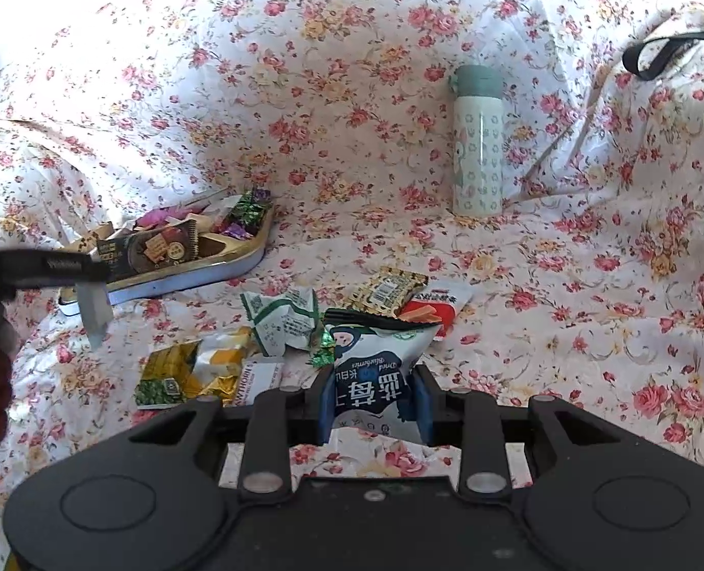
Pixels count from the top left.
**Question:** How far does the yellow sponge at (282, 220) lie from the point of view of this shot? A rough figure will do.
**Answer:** I can't answer that: there isn't a yellow sponge in the photo.

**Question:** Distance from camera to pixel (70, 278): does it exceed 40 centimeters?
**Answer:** No

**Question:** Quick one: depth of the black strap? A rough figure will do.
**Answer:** 23 centimeters

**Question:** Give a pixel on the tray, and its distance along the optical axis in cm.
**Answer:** (245, 259), 38 centimeters

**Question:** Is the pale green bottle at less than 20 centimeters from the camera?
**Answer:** No

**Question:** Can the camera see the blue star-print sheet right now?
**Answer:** No

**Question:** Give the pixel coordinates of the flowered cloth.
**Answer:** (572, 277)

